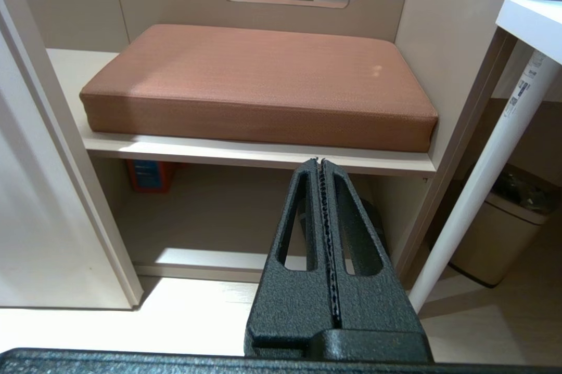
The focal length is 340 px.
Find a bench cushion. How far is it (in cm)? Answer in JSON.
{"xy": [264, 78], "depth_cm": 70.2}
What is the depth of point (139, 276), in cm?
91.7
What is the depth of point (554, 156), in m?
1.261
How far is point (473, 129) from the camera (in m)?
0.582
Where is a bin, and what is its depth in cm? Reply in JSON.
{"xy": [500, 236], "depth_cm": 84.5}
